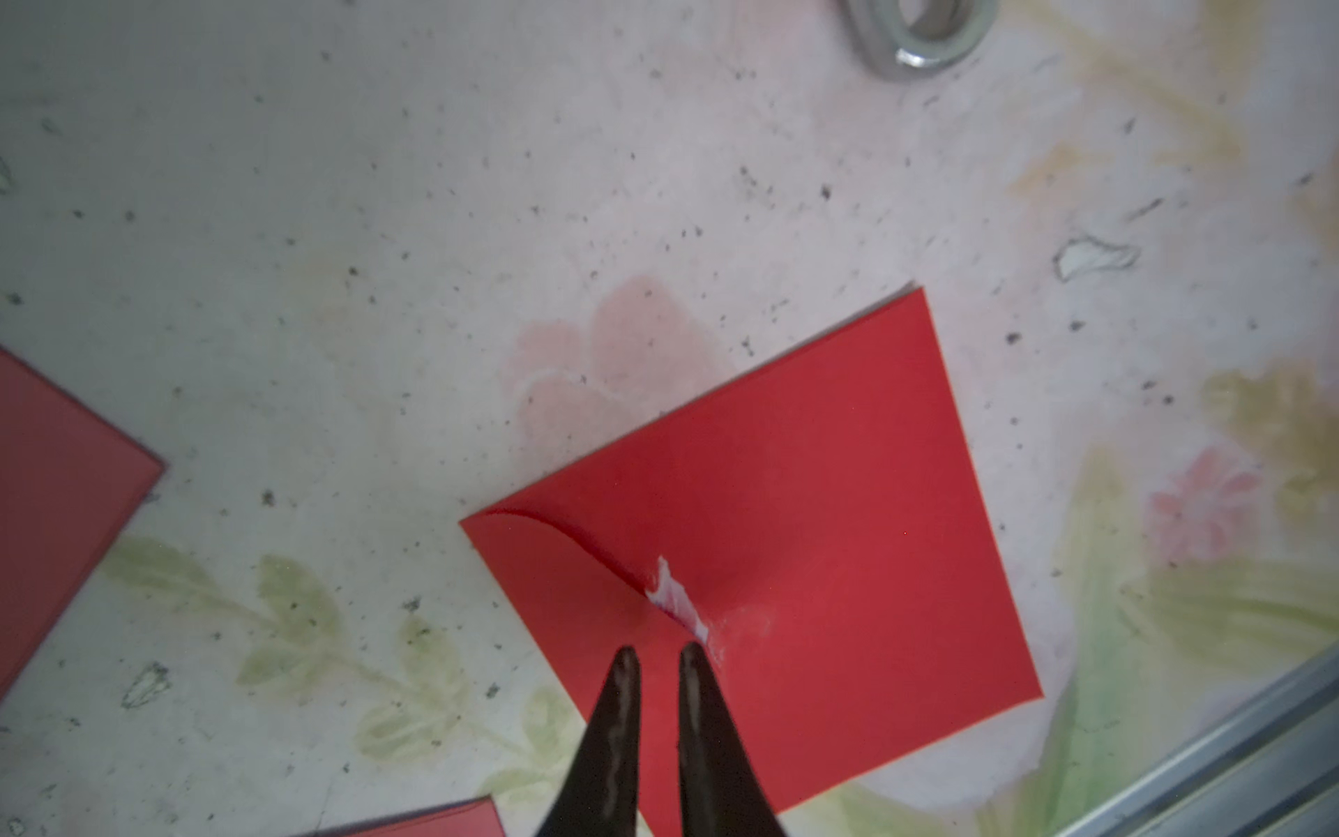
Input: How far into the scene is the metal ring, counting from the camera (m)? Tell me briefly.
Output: 0.081 m from the camera.
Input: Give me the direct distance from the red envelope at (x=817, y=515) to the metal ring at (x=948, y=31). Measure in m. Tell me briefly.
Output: I get 0.090 m.
